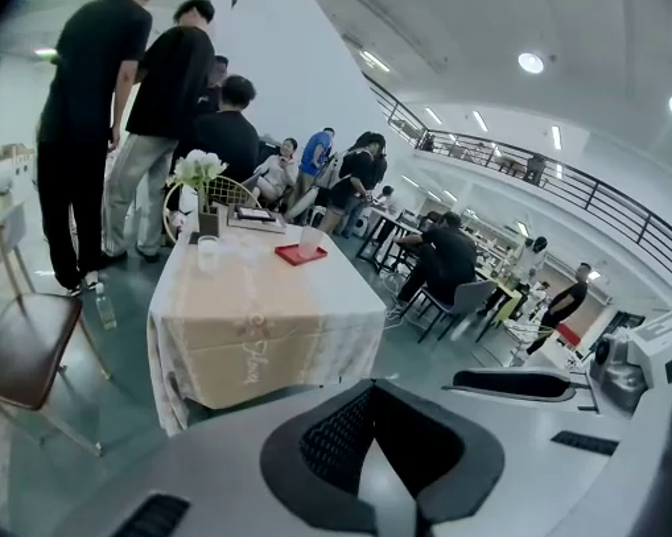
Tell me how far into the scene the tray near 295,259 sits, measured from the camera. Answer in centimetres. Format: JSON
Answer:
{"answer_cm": 68.6}
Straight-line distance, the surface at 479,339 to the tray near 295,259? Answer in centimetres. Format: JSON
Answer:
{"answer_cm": 236.5}
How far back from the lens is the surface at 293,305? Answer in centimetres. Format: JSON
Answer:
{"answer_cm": 48.4}
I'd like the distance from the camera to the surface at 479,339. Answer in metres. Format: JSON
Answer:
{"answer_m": 1.890}
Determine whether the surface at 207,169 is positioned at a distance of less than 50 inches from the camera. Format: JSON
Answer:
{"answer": true}
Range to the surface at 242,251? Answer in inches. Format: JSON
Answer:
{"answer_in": 24.2}
